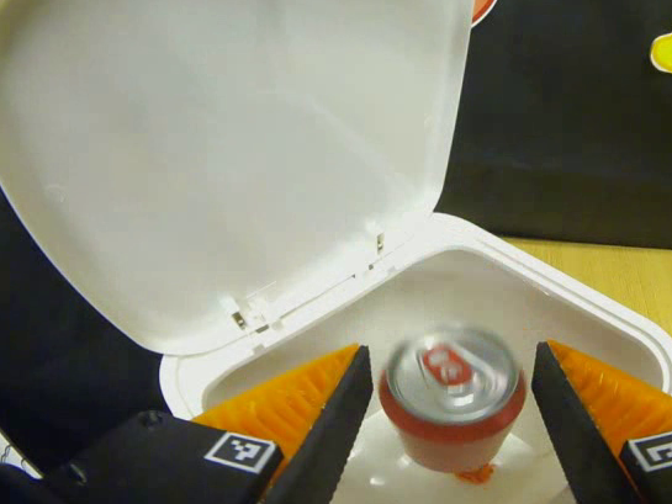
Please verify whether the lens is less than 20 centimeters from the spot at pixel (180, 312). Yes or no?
Yes
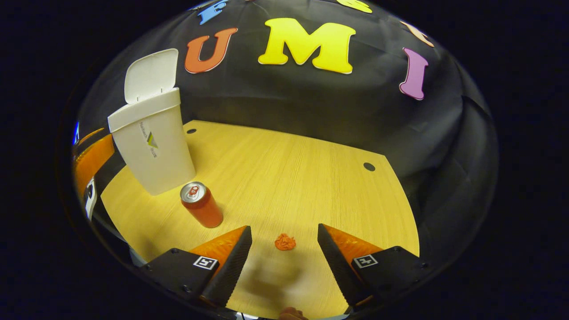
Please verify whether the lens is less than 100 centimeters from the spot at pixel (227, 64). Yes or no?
Yes
